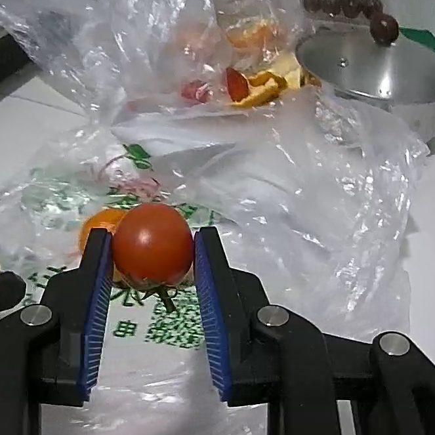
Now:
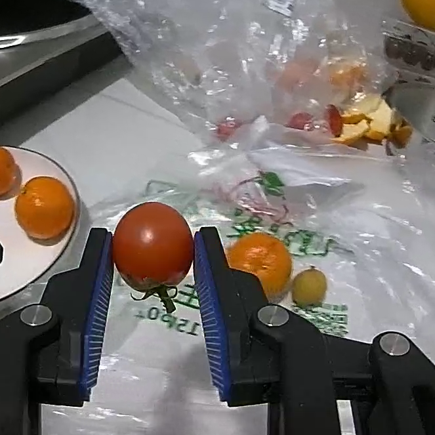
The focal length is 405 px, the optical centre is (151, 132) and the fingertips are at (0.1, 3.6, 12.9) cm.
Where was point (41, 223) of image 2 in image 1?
out of view
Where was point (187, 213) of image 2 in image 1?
[65, 198]
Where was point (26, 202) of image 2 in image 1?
out of view
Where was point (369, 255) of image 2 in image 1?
[250, 224]
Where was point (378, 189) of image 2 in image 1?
[264, 148]
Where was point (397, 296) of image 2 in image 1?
[287, 268]
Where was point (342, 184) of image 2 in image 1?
[212, 147]
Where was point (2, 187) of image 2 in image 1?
out of view
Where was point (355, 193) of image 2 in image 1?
[234, 156]
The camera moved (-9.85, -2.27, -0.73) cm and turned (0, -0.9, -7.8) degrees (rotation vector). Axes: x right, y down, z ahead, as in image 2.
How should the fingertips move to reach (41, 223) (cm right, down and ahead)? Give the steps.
In image 1: out of view, so can't triangulate
Depth ≈ 26.9 cm
Right of the camera ≈ -7.6 cm
Down from the camera ≈ 6.3 cm
From the fingertips = (right, down, depth) - fingertips = (-7.6, 6.3, 26.9) - (0.1, 3.6, 12.9) = (-7.7, 2.7, 14.0) cm
If I closed now, would that point be between the fingertips? no
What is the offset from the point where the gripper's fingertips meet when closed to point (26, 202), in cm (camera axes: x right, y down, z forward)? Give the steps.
In image 1: out of view, so can't triangulate
Depth ≈ 27.0 cm
Right of the camera ≈ -8.7 cm
Down from the camera ≈ 4.9 cm
From the fingertips = (right, down, depth) - fingertips = (-8.7, 4.9, 27.0) - (0.1, 3.6, 12.9) = (-8.8, 1.3, 14.1) cm
If I closed now, would that point be between the fingertips? no
